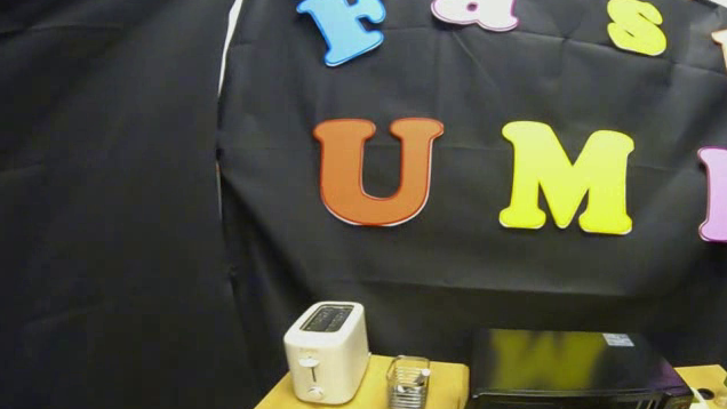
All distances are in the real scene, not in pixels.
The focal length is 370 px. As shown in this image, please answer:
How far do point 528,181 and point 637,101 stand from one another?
1.323ft

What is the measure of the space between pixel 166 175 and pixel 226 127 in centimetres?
21.8

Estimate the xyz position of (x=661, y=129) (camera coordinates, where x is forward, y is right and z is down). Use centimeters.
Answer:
(68.7, 72.3, -26.8)

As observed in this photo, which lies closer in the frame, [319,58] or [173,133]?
[173,133]

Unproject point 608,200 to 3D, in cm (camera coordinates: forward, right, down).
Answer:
(74.2, 58.2, -3.8)

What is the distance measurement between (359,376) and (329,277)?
30.9 centimetres

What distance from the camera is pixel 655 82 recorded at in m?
0.69

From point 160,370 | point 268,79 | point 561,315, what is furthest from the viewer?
point 268,79

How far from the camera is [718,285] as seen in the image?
603mm

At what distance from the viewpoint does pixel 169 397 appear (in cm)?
65.1

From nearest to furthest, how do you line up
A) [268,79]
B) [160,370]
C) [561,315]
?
1. [160,370]
2. [561,315]
3. [268,79]

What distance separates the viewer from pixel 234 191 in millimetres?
870

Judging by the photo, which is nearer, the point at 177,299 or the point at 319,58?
the point at 177,299

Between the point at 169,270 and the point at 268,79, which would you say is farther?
the point at 268,79

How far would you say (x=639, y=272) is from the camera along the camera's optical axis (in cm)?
68.8

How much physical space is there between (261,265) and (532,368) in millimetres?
714

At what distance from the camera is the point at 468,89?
2.680 feet

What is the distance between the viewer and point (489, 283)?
794mm

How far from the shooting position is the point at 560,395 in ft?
1.04

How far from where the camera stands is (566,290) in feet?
2.42

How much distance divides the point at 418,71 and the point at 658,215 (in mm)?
714

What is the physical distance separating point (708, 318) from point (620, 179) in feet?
1.69

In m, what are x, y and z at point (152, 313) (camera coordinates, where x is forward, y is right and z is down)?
(0.662, -0.466, 0.230)
